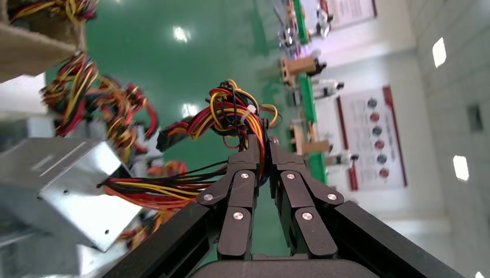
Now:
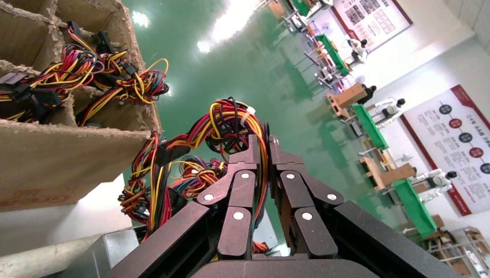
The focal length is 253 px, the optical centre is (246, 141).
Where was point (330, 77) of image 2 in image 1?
[290, 41]
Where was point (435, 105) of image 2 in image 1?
[366, 97]
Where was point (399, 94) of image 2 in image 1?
[342, 77]
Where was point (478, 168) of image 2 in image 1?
[376, 157]
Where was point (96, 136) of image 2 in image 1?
[26, 38]
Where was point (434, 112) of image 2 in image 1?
[363, 102]
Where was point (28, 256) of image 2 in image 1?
out of view
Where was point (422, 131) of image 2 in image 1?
[348, 116]
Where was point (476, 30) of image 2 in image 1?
[419, 44]
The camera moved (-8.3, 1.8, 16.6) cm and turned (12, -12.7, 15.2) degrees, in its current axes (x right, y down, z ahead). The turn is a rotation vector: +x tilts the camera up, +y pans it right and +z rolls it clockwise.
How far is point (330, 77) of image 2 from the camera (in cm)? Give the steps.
In image 1: (290, 41)
Lens distortion: small
Corrected for the turn = (290, 41) rotated by (-12, 12.7, -15.2) degrees = (324, 79)
Shift in x = 324 - 330 = -6 px, too small to triangulate
Estimated depth ≈ 569.9 cm
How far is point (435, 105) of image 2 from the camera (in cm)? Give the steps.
In image 1: (366, 97)
Lens distortion: small
Corrected for the turn = (366, 97) rotated by (-12, 12.7, -15.2) degrees = (427, 107)
Shift in x = 427 - 435 = -8 px, too small to triangulate
Estimated depth ≈ 534.4 cm
